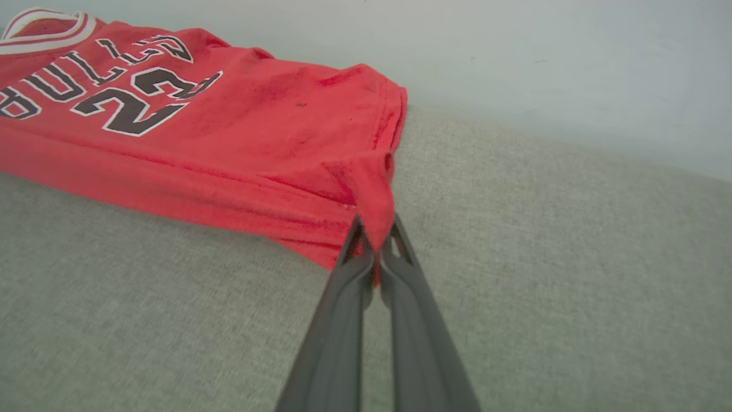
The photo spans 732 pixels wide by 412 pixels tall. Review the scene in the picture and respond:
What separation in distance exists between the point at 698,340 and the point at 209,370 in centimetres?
24.0

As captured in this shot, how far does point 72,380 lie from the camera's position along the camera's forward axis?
0.419 feet

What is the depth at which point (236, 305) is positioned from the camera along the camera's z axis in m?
0.15

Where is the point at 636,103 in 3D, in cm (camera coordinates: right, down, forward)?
(30.0, -11.4, 31.5)

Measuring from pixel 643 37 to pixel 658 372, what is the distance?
301 millimetres

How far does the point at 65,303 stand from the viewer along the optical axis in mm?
146

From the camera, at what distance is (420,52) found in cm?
35.0

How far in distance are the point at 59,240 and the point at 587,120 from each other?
1.613 ft

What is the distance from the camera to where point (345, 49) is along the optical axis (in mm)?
377

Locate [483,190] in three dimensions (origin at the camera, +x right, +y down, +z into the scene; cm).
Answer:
(7.7, -1.0, 19.4)

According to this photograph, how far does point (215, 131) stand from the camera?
0.658 feet

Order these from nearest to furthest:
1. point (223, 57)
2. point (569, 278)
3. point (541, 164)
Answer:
point (569, 278) → point (541, 164) → point (223, 57)

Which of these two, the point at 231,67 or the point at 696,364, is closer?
the point at 696,364

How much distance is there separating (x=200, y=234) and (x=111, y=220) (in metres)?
0.06

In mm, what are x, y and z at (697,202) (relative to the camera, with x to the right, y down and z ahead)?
(236, -2, 198)

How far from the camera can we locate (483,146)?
0.22m

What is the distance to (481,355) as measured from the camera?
5.40 inches

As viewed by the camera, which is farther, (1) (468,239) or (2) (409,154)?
(2) (409,154)

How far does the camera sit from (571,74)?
1.032ft

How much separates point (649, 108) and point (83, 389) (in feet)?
1.68

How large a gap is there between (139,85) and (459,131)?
0.24 m

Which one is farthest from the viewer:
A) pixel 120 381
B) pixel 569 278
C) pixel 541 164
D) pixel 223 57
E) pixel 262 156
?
pixel 223 57

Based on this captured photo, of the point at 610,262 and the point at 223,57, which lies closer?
the point at 610,262
